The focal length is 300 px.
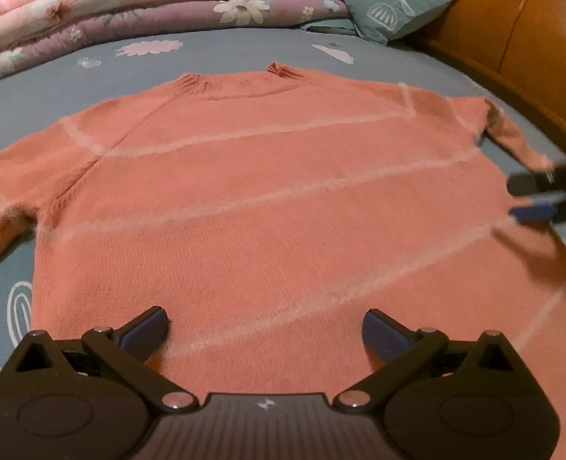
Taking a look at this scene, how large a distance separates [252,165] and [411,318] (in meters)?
0.16

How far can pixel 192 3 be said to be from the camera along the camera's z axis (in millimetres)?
616

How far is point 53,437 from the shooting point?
3.5cm

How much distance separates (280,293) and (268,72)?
0.35m

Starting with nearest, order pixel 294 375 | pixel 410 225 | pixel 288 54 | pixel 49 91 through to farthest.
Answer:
pixel 294 375 → pixel 410 225 → pixel 49 91 → pixel 288 54

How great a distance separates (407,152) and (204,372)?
0.860 feet

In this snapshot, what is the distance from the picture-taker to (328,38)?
69.2 cm

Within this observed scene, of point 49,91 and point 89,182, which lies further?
point 49,91

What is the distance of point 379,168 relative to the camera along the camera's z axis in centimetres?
24.9

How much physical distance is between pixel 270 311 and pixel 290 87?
0.30 meters

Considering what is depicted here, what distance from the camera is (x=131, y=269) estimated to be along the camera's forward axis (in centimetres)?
15.3

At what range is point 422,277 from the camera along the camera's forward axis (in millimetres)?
176

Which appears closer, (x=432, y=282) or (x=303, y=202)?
(x=432, y=282)

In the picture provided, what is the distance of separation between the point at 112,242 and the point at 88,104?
0.27 meters

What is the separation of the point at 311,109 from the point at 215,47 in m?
0.34

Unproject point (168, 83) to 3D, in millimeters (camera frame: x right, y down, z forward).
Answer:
(-143, -188, 330)

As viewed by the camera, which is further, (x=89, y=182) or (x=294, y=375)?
(x=89, y=182)

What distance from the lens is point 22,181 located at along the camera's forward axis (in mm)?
180

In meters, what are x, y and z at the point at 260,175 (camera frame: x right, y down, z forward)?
(-0.017, -0.041, 0.223)

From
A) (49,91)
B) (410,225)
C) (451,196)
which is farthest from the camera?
(49,91)

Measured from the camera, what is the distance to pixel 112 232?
167 mm

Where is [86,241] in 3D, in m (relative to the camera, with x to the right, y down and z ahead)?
(-0.122, 0.006, 0.158)

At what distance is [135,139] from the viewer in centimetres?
24.0
